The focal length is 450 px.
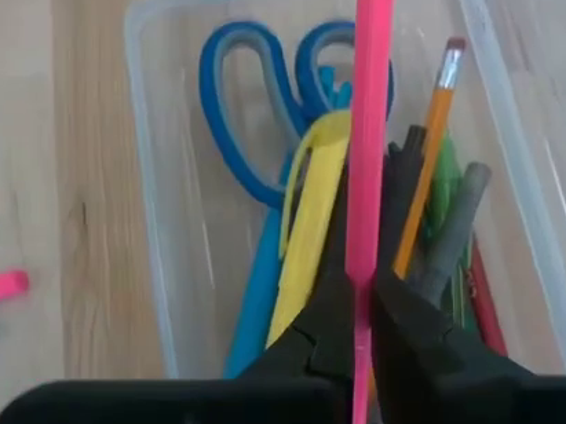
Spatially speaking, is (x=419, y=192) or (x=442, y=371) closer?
(x=442, y=371)

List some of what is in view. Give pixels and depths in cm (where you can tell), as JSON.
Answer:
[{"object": "thin pink pencil", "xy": [371, 124], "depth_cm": 8.7}, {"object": "clear plastic supply box", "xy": [153, 208]}]

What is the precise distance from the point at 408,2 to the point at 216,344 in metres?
0.168

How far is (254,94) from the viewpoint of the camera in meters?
0.192

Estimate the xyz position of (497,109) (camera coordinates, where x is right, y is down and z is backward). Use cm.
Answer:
(9.3, -4.4, -18.7)

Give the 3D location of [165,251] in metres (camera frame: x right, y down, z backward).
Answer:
(-0.046, 0.015, -0.180)

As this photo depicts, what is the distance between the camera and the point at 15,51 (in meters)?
0.199

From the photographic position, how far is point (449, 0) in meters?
0.198

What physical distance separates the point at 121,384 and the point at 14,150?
0.186 m

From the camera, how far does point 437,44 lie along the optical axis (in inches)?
7.63

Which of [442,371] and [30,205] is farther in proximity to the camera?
[30,205]

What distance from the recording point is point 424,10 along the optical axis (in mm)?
197

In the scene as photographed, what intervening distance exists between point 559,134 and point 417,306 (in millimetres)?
147

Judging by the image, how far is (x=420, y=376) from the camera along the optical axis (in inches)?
2.41

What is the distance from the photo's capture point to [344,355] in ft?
0.214

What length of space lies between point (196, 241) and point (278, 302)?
0.050 m

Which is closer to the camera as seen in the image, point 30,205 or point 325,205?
point 325,205

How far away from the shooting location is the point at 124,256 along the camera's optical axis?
18.0 cm
